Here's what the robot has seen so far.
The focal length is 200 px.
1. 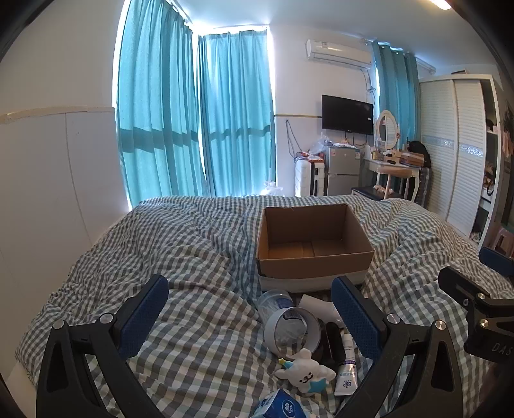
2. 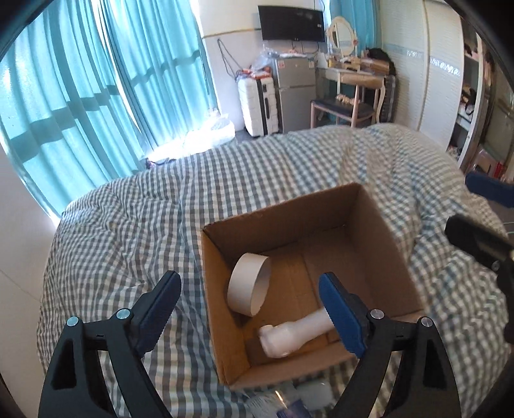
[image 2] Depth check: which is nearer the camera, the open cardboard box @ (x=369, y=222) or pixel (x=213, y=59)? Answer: The open cardboard box @ (x=369, y=222)
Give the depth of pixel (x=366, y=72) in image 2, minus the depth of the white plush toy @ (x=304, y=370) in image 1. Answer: 120.4 centimeters
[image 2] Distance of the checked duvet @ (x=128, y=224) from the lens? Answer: 39.5 centimeters
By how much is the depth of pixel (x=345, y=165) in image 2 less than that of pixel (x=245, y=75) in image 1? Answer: 157.1 centimeters
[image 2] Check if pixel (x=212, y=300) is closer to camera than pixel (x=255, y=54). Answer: Yes
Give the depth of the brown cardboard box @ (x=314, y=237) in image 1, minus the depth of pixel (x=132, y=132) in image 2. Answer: -101.0 centimeters
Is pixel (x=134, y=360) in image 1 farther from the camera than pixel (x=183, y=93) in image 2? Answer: No
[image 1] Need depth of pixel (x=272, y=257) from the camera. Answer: 47.6 centimeters
